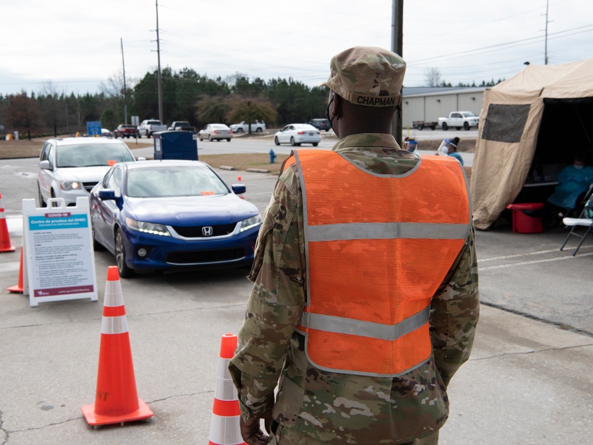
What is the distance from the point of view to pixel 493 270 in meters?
9.00

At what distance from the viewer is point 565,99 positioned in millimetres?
10933

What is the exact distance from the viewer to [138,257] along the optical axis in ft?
26.7

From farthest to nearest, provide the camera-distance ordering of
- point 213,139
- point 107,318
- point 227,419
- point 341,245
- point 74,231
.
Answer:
point 213,139 > point 74,231 > point 107,318 > point 227,419 > point 341,245

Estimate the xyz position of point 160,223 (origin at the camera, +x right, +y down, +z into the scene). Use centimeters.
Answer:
(-173, 1, 815)

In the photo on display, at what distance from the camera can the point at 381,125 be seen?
80.0 inches

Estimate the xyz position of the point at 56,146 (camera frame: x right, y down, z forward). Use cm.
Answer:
(-524, -166, 1398)

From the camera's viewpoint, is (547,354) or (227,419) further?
(547,354)

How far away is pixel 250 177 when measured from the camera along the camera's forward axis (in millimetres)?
23038

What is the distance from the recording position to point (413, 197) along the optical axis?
1.96 metres

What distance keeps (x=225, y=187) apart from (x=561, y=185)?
6.77m

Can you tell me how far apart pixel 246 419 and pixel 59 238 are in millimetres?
5698

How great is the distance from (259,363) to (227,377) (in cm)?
117

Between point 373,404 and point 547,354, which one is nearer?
point 373,404

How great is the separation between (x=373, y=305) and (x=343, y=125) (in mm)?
583

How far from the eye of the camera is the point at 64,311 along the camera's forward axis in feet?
22.7

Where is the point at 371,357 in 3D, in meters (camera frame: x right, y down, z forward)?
(0.22, 0.40, 1.90)

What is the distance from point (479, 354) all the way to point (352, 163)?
4258 mm

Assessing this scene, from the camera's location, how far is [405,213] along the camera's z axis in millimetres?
1935

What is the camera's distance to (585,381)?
5087mm

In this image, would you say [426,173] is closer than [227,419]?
Yes

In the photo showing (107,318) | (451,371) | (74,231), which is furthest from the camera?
(74,231)

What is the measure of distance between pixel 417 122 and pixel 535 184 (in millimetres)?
61812
